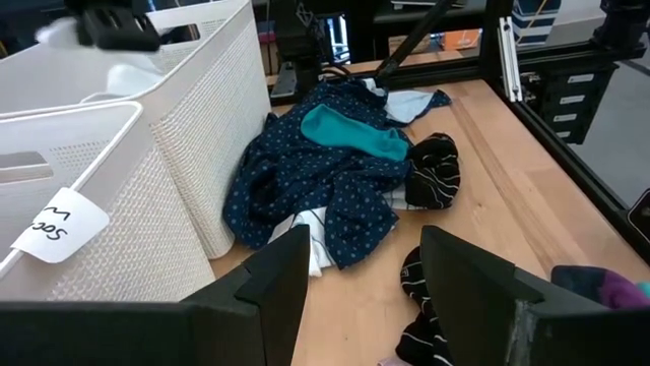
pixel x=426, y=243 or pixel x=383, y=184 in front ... Pixel x=426, y=243
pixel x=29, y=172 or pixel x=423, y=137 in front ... Pixel x=29, y=172
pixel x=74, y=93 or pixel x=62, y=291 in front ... Pixel x=62, y=291
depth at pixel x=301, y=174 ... 0.515 meters
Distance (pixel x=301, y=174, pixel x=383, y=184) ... 0.134 meters
